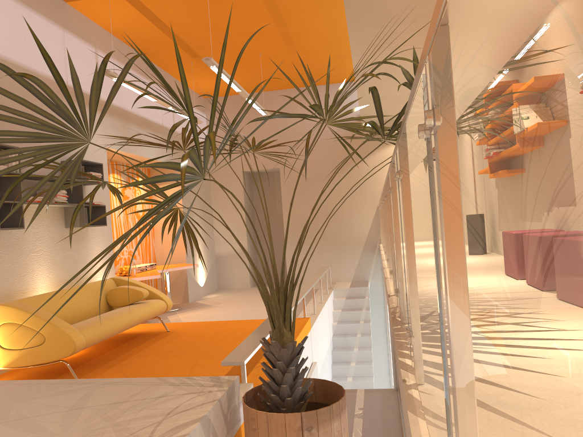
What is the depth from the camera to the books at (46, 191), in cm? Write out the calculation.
Edges: (37, 191), (66, 192)
Actual size across the line of sight ≈ 32.2 cm
Apparent size = √((66 − 37)² + (192 − 191)²) = 29 px
Focal length ≈ 500 px
Distance from the camera = focal length × actual size ÷ apparent size = 500 × 32.2 ÷ 29 = 555.2 cm
